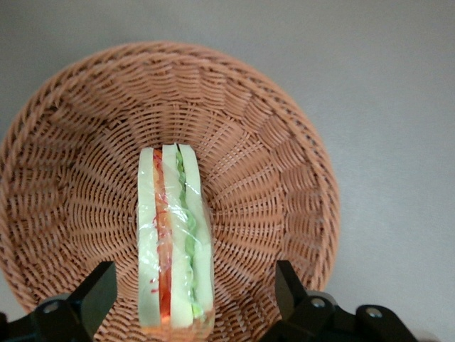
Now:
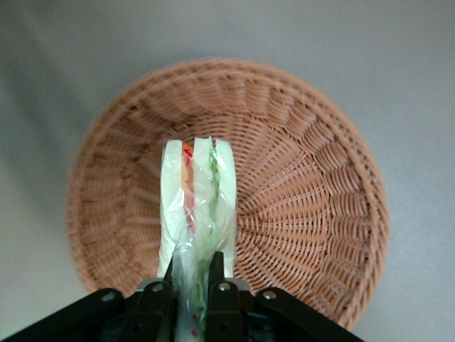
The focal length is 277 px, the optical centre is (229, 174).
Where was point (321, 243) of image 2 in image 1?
[279, 222]
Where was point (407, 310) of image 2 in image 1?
[368, 271]
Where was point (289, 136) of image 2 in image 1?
[230, 117]
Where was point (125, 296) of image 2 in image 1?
hidden
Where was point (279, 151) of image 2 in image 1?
[222, 134]
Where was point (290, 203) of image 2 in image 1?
[241, 186]
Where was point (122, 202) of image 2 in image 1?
[63, 215]
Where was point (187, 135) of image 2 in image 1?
[121, 131]
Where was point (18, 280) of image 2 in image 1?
out of view
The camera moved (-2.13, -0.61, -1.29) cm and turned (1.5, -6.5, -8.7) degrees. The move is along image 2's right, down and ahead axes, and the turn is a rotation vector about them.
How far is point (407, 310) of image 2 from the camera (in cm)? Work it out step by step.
Same point in image 1: (368, 271)
Lens distortion: small
With the camera's turn undone = (368, 271) rotated by (-1.5, 6.5, 8.7) degrees = (393, 310)
Shift in x = 393 − 407 = -14 px
Pixels from centre = 393 − 229 = 164 px
Depth = (focal length × move right − pixels from centre × move ahead) / shift = (277 × (-2.13) − 164 × (-1.29)) / (-14) = (-590.01 − (-211.56)) / (-14) = -378.45 / (-14) = 27.0 cm
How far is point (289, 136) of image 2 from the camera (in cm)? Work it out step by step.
Same point in image 1: (230, 117)
Lens distortion: small
With the camera's turn undone = (230, 117) rotated by (-1.5, 6.5, 8.7) degrees = (269, 127)
Shift in x = 269 − 289 = -20 px
Pixels from centre = 269 − 229 = 40 px
Depth = (focal length × move right − pixels from centre × move ahead) / shift = (277 × (-2.13) − 40 × (-1.29)) / (-20) = (-590.01 − (-51.6)) / (-20) = -538.41 / (-20) = 26.9 cm
